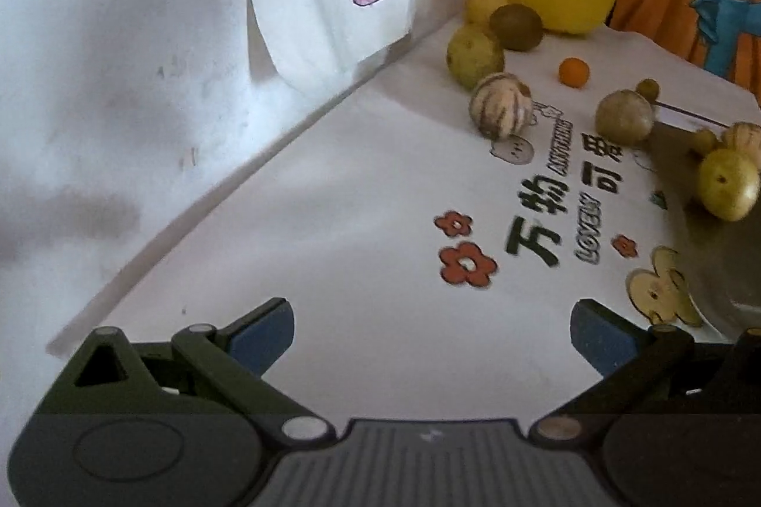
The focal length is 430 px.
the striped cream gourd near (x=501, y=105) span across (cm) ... 5
